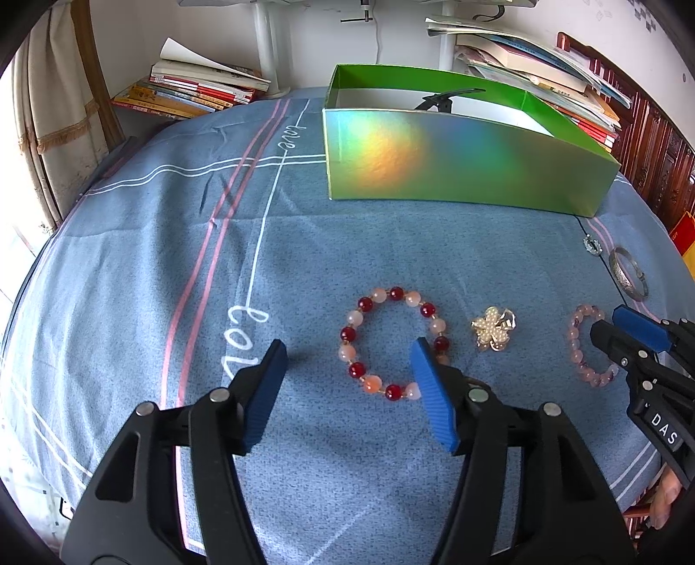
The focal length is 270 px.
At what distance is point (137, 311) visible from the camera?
0.142 metres

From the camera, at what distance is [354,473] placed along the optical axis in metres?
0.092

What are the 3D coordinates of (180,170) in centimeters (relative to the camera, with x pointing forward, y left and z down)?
(25.0, 19.4, -12.3)

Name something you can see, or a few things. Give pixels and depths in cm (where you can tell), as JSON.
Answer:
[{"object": "blue cloth", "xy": [130, 261], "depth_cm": 17.1}, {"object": "red-and-peach bead bracelet", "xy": [393, 343]}, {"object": "curtain", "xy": [48, 131]}]

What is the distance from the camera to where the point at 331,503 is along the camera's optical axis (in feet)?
0.274

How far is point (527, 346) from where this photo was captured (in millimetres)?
123

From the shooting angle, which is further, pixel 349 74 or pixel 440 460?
pixel 349 74

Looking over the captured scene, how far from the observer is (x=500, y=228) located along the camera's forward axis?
0.178 meters

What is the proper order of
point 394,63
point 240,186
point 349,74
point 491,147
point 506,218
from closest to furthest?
point 491,147 < point 506,218 < point 240,186 < point 349,74 < point 394,63

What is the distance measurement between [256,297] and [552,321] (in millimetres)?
183

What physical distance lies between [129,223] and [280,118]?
23.9cm

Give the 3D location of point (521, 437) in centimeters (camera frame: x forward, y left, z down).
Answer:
(5.8, -5.3, 5.0)

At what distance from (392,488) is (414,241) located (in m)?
0.144

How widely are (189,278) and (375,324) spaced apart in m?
0.125

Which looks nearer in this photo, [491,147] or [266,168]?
[491,147]

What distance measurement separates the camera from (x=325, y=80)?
467 mm

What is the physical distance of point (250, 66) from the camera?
0.411 meters

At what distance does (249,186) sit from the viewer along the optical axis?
218 millimetres
